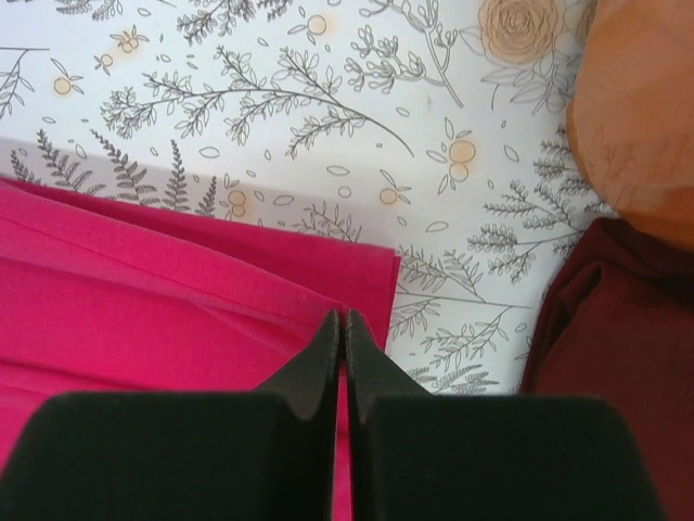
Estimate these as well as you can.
Okay, how far behind the spot at pixel column 586, row 126 does the spot at pixel column 45, row 391 sit, in cm? Just the number.
=> 6.7
How far away does the spot at pixel column 397, row 355 sit from the point where this was shot, in cm? Just the number.
=> 23.1
Give the depth of the spot at pixel column 413, row 230 relative to the camera. (in cm) Just the number.
=> 21.9
The spot at pixel column 71, row 74 is less than 10cm from camera, true?
=> no
How far would I have to move to get from the spot at pixel column 586, row 126 to the spot at pixel column 397, row 355 in a straight line, in cm? Just the number.
=> 14.0
Calculate the distance from the spot at pixel column 440, row 268 to the spot at pixel column 413, row 230. (in cm) Just the number.
=> 2.4
Report the depth value at the spot at pixel column 652, row 277. (in cm) Just the number.
=> 19.8
